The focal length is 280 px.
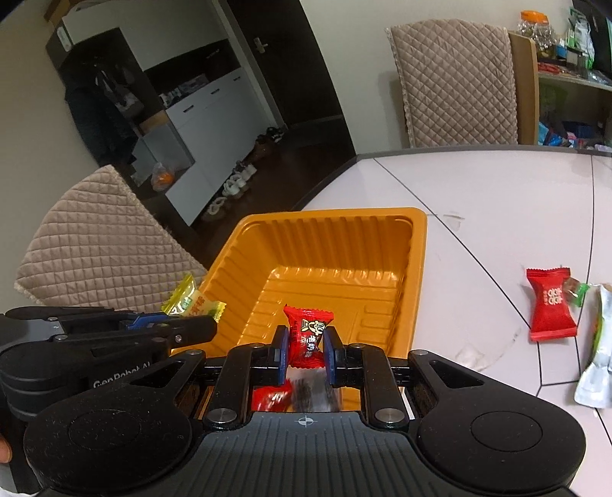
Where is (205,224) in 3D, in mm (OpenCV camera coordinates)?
(-780, -305, 2106)

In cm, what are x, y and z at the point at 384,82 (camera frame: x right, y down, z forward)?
(34.0, -79.6, 103.5)

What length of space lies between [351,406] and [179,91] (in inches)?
100.39

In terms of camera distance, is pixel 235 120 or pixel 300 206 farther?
pixel 235 120

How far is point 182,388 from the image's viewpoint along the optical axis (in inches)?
2.60

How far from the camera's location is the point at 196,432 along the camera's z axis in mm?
51

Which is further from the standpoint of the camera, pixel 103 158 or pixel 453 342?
pixel 103 158

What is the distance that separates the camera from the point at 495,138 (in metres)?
0.811

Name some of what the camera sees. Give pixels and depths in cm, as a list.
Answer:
- white table (478, 191): 33.5 cm
- red candy (308, 333): 13.9 cm
- orange plastic tray (417, 245): 22.8 cm

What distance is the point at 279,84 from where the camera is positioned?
2.570 metres

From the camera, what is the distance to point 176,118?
177.2 centimetres

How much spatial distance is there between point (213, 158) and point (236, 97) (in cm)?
74.9

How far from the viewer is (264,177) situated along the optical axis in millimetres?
2286

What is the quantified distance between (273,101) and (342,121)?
0.826m

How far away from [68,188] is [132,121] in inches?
26.77

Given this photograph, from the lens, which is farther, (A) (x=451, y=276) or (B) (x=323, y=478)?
(A) (x=451, y=276)

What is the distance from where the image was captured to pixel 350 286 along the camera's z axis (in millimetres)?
308

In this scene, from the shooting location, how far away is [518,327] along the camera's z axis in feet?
0.677
